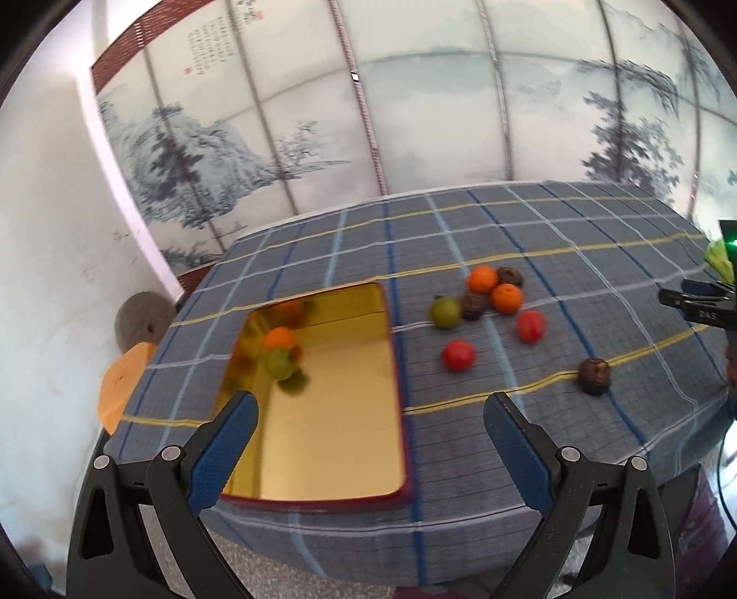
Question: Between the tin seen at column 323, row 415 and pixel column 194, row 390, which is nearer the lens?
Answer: the tin seen at column 323, row 415

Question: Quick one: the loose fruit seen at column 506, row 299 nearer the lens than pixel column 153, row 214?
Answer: yes

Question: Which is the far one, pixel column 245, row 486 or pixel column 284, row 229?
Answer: pixel column 284, row 229

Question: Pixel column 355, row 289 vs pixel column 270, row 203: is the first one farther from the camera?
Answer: no

